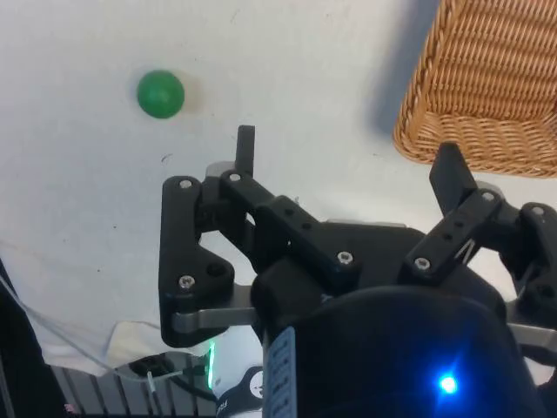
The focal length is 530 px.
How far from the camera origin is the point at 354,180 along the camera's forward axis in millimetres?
595

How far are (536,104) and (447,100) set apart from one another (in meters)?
0.09

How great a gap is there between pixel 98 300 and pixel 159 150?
0.914 ft

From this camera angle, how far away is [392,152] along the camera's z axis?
0.57 meters

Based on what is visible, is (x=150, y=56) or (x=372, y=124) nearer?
(x=150, y=56)

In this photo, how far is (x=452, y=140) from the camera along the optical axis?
0.51m

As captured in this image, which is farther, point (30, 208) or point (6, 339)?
point (6, 339)

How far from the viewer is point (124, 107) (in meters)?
0.53

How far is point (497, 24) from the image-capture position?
0.46 metres

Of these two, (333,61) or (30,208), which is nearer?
(333,61)

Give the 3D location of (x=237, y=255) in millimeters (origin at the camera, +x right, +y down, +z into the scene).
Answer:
(-55, 48, 675)

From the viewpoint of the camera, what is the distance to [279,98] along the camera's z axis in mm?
526

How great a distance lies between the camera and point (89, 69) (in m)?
0.51

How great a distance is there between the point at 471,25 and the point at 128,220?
42.4 centimetres

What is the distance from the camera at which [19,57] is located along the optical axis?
0.50m

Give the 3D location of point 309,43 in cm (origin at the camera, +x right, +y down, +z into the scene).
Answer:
(2.7, -16.0, 48.8)

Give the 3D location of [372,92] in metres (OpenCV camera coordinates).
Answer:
(0.091, -0.123, 0.522)

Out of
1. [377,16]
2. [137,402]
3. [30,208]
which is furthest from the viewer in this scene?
[137,402]

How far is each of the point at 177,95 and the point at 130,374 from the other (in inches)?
21.32

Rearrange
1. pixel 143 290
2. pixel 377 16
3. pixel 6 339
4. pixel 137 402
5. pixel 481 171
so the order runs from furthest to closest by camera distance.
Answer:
pixel 137 402, pixel 6 339, pixel 143 290, pixel 481 171, pixel 377 16

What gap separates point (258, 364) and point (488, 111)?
0.40 m

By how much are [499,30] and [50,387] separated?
833 mm

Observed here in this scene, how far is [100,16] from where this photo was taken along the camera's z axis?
0.47m
